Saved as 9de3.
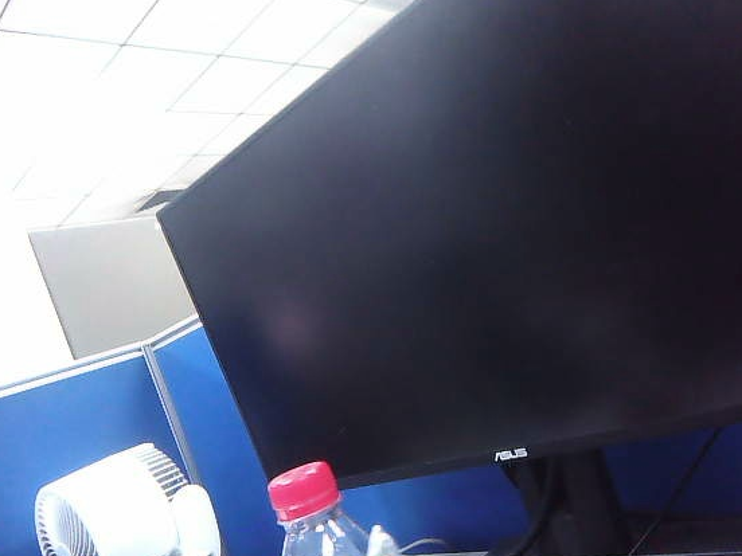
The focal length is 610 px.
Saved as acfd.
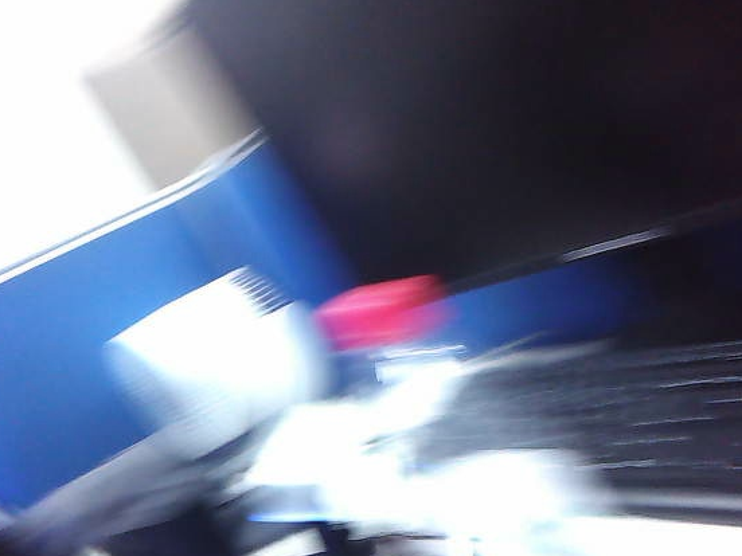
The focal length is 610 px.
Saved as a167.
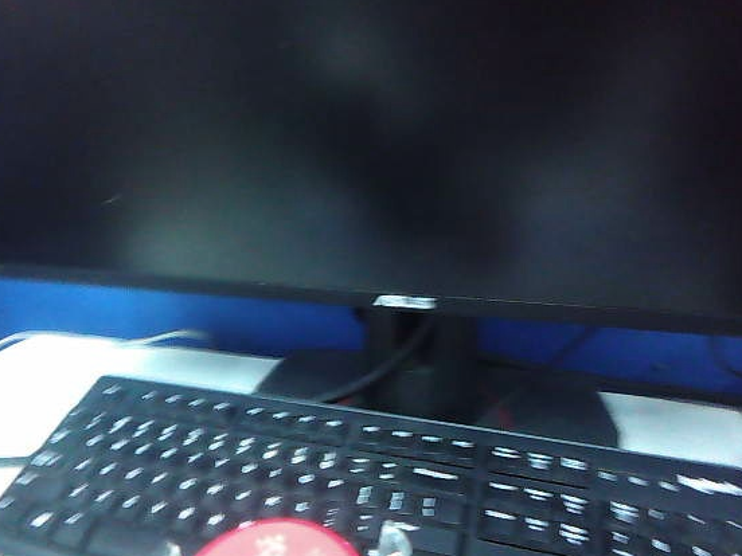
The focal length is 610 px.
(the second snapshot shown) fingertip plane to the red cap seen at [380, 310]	14 centimetres
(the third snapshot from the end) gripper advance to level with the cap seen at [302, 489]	12 centimetres
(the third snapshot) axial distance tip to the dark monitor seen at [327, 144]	23 centimetres
